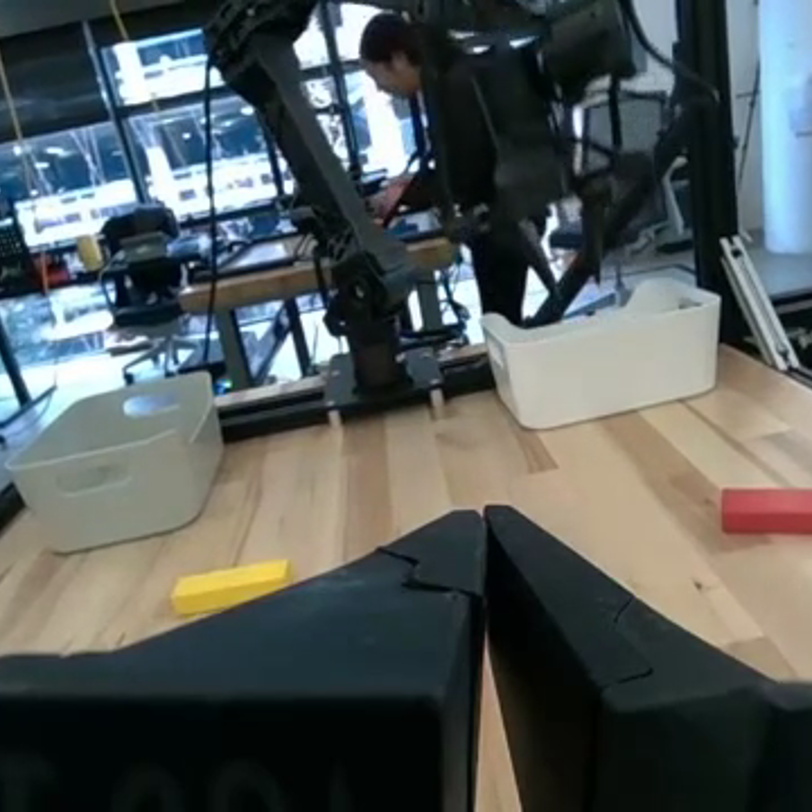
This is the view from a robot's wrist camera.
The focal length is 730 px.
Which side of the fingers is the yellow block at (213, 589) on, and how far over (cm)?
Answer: left: 13.6
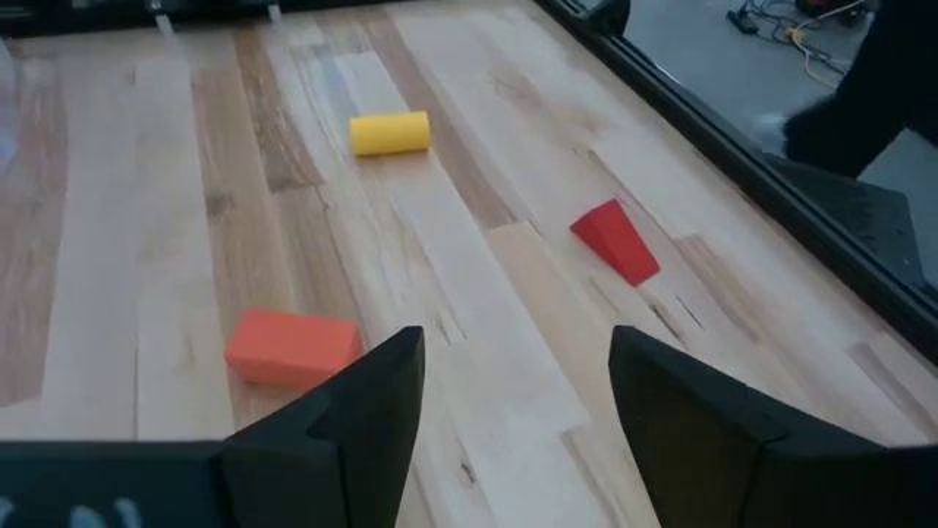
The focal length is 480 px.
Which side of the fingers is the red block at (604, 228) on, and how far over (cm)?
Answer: right: 7.8
